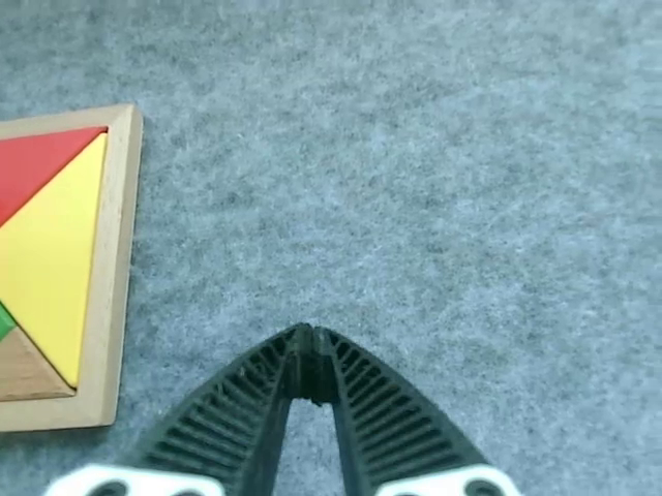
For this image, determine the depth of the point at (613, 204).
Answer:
The point at (613, 204) is at a depth of 6.1 in.
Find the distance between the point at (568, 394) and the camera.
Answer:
The point at (568, 394) appears at a camera distance of 5.5 in.
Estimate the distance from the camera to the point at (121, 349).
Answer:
The point at (121, 349) appears at a camera distance of 6.3 in.
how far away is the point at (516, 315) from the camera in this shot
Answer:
The point at (516, 315) lies at roughly 5.8 in from the camera.
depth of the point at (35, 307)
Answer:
The z-distance from the camera to the point at (35, 307) is 6.3 in.
